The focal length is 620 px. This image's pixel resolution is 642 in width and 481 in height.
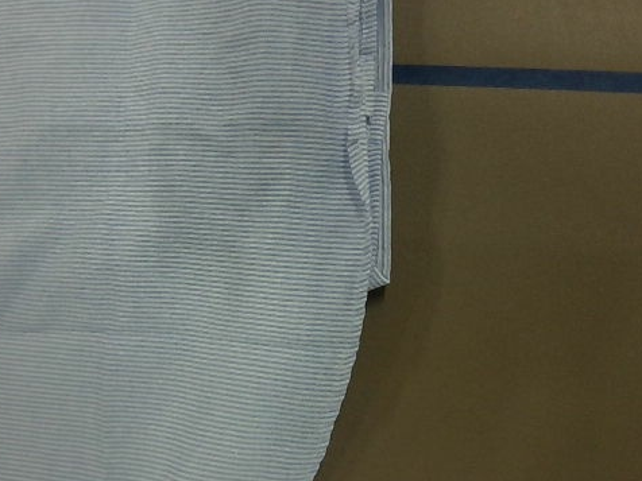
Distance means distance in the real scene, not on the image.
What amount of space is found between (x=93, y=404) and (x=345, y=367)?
13.0cm

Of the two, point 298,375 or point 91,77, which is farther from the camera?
point 91,77

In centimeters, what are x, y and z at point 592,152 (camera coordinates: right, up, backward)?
(12.7, 4.1, -28.7)

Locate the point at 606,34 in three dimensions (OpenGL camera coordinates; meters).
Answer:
(0.135, 0.097, -0.289)

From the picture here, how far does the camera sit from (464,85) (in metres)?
0.30

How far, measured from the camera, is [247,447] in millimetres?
294

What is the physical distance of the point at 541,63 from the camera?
0.29 metres

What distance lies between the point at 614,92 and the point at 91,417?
299mm

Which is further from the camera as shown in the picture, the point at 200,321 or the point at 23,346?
the point at 23,346

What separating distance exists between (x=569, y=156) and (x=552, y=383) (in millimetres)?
106

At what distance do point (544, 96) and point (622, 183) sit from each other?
5.5 centimetres

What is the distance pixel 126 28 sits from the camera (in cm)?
32.9

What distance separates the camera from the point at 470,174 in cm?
29.7

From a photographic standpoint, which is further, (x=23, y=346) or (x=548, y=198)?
(x=23, y=346)

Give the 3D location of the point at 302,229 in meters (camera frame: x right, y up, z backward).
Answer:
(-0.009, 0.005, -0.296)

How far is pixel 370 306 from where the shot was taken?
0.30 meters

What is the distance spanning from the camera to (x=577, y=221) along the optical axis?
286mm

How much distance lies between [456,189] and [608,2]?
0.373ft

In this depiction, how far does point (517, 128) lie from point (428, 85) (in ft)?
0.16

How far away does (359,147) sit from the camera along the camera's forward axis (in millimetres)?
290

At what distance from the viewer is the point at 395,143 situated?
0.31 m
